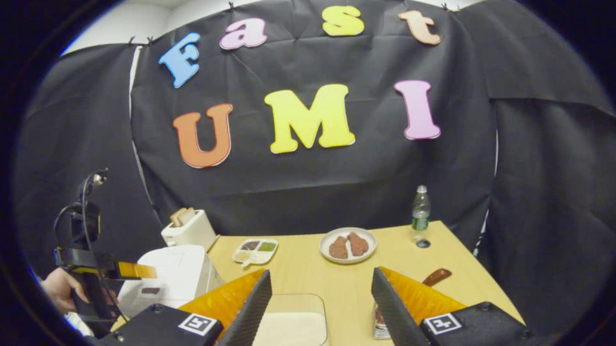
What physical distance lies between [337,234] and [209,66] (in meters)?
1.030

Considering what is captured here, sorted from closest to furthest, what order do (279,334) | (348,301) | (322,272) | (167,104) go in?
1. (279,334)
2. (348,301)
3. (322,272)
4. (167,104)

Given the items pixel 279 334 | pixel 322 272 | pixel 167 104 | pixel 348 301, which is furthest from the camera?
pixel 167 104

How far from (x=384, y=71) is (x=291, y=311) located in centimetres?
105.9

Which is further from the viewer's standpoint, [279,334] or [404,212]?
[404,212]

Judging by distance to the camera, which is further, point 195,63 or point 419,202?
point 195,63

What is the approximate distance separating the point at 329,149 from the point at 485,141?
787 millimetres

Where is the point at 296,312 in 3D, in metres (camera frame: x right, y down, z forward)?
(-0.034, 0.377, 0.391)

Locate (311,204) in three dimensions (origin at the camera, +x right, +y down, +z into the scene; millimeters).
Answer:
(16, 152, 881)

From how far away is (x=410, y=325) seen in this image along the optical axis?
58 mm

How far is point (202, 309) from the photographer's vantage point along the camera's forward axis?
2.88 inches

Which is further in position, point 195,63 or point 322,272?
point 195,63

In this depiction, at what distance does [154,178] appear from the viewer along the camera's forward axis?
831 mm

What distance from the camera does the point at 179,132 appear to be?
81.9cm

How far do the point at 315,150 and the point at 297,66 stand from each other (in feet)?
1.486

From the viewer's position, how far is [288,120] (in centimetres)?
85.9

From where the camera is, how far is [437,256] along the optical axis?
0.507 meters

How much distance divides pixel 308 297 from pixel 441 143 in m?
0.867

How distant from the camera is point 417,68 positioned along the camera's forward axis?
765 millimetres

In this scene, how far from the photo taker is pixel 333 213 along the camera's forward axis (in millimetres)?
880

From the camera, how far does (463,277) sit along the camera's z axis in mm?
377

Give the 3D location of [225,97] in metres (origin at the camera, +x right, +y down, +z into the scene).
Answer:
(-0.369, -0.391, 0.821)

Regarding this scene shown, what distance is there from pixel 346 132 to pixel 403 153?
26.3 cm
